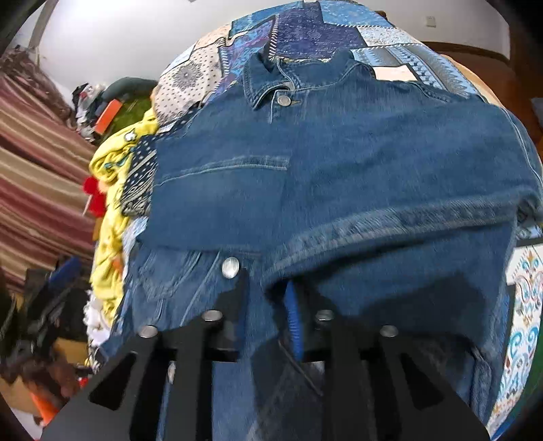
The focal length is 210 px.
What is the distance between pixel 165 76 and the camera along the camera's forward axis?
48.9 centimetres

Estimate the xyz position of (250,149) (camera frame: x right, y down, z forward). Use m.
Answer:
(-0.016, -0.084, 0.223)

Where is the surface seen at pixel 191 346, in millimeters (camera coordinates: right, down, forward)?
(-26, 42, 60)

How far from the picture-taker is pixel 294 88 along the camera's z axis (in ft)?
0.738

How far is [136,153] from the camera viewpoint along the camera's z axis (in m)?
0.450

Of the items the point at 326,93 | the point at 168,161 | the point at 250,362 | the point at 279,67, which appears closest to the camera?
the point at 250,362

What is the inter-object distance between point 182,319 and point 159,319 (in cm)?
4.0

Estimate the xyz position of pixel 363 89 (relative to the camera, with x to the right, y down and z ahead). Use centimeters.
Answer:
(11.4, -15.5, 18.3)

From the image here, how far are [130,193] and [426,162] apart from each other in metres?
0.516

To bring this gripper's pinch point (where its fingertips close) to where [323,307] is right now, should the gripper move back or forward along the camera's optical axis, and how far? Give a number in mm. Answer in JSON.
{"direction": "back", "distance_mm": 45}

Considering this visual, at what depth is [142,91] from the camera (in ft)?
3.945

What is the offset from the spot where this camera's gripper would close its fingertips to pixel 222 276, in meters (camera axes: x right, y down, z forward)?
(-0.036, 0.007, 0.040)

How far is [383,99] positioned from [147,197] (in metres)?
0.437

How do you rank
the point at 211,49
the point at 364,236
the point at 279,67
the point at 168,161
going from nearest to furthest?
the point at 364,236 < the point at 279,67 < the point at 168,161 < the point at 211,49

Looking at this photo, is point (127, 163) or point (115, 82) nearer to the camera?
point (127, 163)

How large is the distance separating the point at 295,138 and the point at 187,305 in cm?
19.2

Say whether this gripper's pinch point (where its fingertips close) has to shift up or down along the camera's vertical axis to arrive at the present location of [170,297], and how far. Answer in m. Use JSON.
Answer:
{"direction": "down", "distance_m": 0.036}

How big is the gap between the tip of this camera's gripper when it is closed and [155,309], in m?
0.143

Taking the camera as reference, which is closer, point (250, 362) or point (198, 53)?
point (250, 362)

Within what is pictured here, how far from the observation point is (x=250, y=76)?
9.66 inches

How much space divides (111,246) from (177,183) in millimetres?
316

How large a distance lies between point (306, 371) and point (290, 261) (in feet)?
0.227

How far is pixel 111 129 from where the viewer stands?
1134 mm

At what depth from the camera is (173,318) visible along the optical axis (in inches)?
6.43

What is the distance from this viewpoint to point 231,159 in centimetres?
23.1

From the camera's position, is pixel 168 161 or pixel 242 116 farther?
pixel 168 161

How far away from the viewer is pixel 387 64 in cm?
20.8
